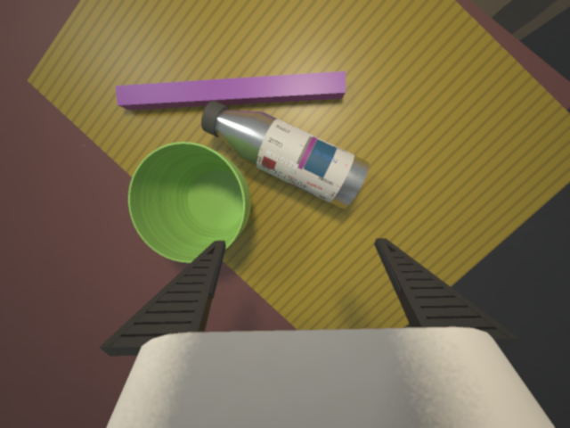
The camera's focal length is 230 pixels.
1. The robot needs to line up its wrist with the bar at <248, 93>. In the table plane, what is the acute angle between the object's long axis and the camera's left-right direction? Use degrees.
1 degree.
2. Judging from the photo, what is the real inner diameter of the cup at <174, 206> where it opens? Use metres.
0.095 metres.
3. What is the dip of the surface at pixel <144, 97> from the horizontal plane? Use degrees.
0 degrees.
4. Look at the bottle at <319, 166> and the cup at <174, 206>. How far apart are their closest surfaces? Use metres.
0.009 metres.
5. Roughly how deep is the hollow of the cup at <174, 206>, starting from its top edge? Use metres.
0.068 metres.
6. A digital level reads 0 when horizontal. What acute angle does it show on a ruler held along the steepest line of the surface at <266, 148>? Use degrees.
15 degrees.
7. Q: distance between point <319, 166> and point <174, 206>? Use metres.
0.155 metres.
